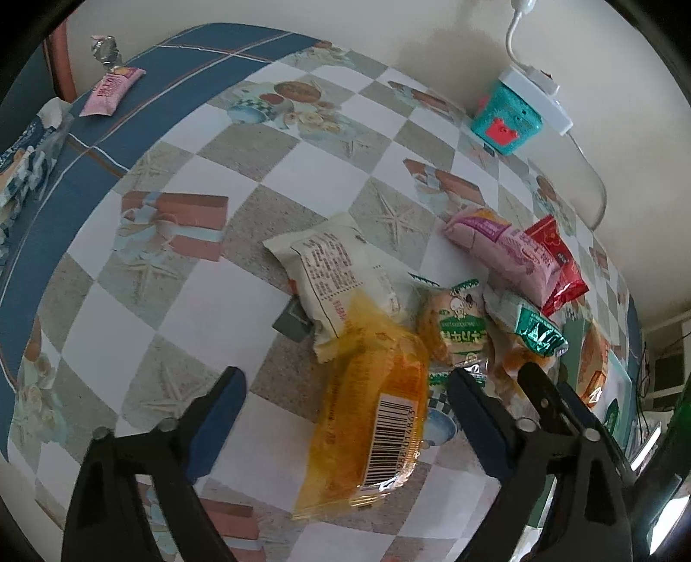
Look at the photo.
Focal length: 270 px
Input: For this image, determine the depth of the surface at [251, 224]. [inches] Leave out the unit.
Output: 6.5
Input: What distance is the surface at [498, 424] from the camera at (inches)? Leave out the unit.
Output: 2.7
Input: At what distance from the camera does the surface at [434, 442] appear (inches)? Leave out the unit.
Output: 6.2
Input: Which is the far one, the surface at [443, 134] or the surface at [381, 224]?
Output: surface at [443, 134]
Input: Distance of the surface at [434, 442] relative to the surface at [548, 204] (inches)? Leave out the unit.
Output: 14.9
